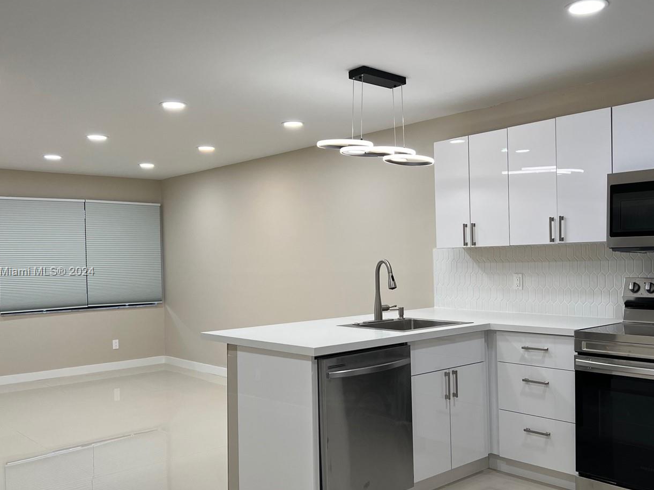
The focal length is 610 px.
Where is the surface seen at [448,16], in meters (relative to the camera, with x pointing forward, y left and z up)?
(2.76, -0.55, 1.02)

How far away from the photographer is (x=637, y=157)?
3.22 m

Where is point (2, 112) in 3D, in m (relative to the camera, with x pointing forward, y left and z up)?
(4.40, 2.26, 0.92)

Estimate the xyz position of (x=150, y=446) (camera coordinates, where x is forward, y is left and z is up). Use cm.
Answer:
(439, 127, -146)

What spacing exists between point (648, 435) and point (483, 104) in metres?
2.45

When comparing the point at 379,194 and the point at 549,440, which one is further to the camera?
the point at 379,194

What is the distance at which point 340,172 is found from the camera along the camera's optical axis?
5499mm

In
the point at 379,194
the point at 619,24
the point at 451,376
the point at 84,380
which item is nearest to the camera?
the point at 619,24

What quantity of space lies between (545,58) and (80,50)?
2444 millimetres

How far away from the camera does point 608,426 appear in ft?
9.69

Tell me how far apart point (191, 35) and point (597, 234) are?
240cm

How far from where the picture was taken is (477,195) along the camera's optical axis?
13.2 ft

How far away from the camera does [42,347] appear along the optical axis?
710 cm

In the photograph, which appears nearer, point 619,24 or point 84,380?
point 619,24

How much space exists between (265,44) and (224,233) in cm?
406

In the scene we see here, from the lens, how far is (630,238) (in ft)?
10.4

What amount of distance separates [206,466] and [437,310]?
1942mm

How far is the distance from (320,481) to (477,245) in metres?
1.97

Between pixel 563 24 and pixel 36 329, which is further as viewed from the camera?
pixel 36 329

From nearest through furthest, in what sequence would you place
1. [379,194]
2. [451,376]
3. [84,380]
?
[451,376] < [379,194] < [84,380]

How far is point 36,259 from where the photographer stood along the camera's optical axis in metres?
7.11

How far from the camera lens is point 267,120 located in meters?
4.72

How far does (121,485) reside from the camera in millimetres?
3621
